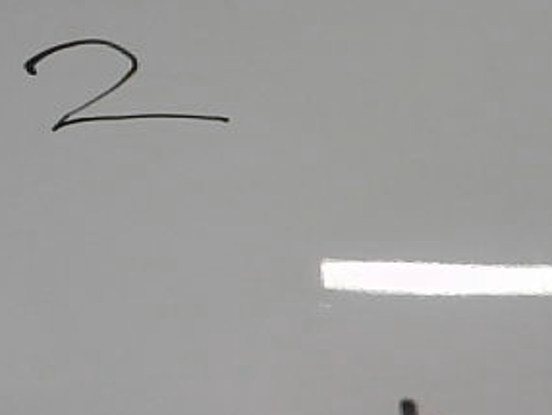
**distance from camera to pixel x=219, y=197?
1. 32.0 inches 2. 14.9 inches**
2. 14.9 inches

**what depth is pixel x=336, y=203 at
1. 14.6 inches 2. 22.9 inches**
1. 14.6 inches

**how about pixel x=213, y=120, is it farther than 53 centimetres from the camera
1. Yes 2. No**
2. No

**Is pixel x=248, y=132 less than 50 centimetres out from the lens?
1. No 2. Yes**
2. Yes

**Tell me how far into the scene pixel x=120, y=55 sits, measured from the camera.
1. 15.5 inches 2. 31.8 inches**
1. 15.5 inches

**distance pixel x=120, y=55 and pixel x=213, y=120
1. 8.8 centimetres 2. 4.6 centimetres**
2. 4.6 centimetres

